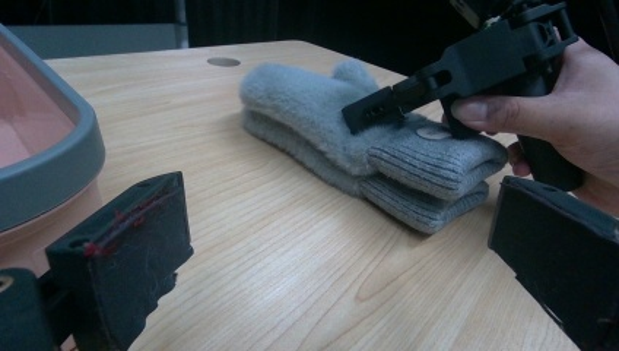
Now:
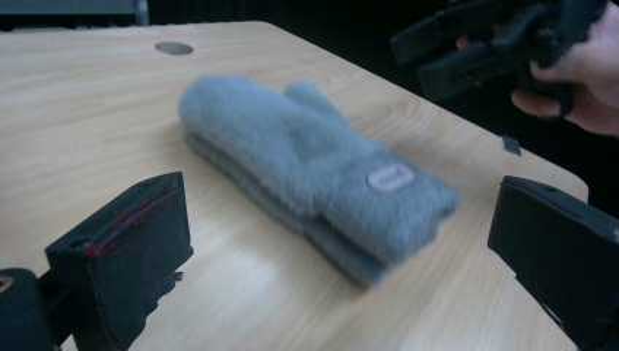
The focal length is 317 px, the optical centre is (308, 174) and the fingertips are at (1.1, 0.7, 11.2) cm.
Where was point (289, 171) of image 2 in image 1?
[344, 134]
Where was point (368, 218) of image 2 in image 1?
[423, 159]
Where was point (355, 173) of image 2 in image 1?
[404, 130]
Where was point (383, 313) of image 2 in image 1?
[443, 257]
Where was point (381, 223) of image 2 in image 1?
[434, 160]
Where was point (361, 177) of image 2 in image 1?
[410, 132]
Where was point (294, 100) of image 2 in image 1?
[345, 80]
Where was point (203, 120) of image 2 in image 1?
[266, 95]
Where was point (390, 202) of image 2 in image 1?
[440, 145]
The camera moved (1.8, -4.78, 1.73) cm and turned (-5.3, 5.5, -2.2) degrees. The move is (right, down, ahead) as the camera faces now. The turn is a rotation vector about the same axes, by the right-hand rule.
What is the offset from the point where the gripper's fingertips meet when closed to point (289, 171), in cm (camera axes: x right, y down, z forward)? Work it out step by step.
Match in image 1: (344, 134)
Lens distortion: small
Without the rotation = (344, 134) rotated by (5.3, -5.5, 2.2) degrees = (316, 105)
Shift in y = 105 − 171 = -66 px
Pixels from centre = 105 − 174 = -69 px
Depth = (focal length × move down − pixels from centre × move ahead) ÷ shift = (317 × (-4.78) − (-69) × 1.73) ÷ (-66) = (-1515.26 − (-119.37)) ÷ (-66) = -1395.89 ÷ (-66) = 21.1 cm
Right of the camera = (x − centre x) × depth ÷ focal length = (289 − 308) × 21.1 ÷ 317 = -1.3 cm
Down from the camera = (y − centre y) × depth ÷ focal length = (171 − 174) × 21.1 ÷ 317 = -0.2 cm
Offset = (right, down, depth) − fingertips = (-1.3, -0.2, 21.1) − (1.1, 0.7, 11.2) = (-2.4, -0.9, 9.9) cm
If I closed now, would that point be between the fingertips? no
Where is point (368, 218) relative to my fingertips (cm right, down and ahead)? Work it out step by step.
Match in image 1: (423, 159)
Lens distortion: small
Without the rotation = (423, 159) rotated by (5.3, -5.5, 2.2) degrees = (391, 134)
Shift in y = 134 − 218 = -84 px
Pixels from centre = 134 − 174 = -40 px
Depth = (focal length × move down − pixels from centre × move ahead) ÷ shift = (317 × (-4.78) − (-40) × 1.73) ÷ (-84) = (-1515.26 − (-69.2)) ÷ (-84) = -1446.06 ÷ (-84) = 17.2 cm
Right of the camera = (x − centre x) × depth ÷ focal length = (368 − 308) × 17.2 ÷ 317 = 3.3 cm
Down from the camera = (y − centre y) × depth ÷ focal length = (218 − 174) × 17.2 ÷ 317 = 2.4 cm
Offset = (right, down, depth) − fingertips = (3.3, 2.4, 17.2) − (1.1, 0.7, 11.2) = (2.2, 1.7, 6.0) cm
If I closed now, would that point be between the fingertips? no
